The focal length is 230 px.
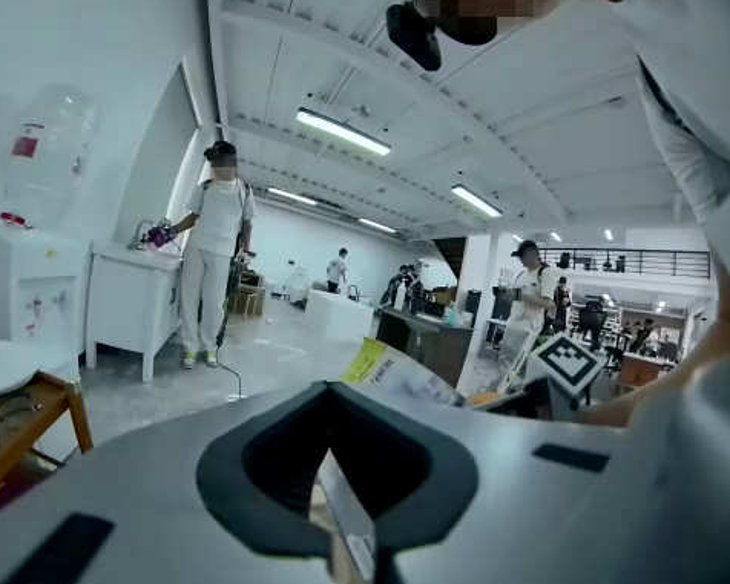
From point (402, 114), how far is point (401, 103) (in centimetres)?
18.5

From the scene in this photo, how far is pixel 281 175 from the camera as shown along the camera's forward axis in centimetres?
431.8

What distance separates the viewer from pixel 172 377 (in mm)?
1215

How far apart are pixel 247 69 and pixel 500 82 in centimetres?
260.7

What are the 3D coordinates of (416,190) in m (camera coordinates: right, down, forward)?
(1.031, -1.914, 4.197)

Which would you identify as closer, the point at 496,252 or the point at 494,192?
the point at 494,192

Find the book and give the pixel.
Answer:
[396, 370]

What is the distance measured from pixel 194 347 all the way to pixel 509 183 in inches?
179.35

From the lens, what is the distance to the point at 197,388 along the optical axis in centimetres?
123.6

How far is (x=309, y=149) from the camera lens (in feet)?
10.320

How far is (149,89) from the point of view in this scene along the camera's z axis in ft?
2.474

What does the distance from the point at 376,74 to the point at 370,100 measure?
0.642 meters

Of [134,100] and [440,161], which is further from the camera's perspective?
[440,161]

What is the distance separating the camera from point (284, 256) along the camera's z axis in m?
4.775

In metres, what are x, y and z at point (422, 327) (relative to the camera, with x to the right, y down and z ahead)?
(0.505, 0.311, 2.047)

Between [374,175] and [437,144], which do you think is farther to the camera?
[374,175]

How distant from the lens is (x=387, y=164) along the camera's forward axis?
3.560 meters

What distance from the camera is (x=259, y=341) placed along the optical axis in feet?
8.307
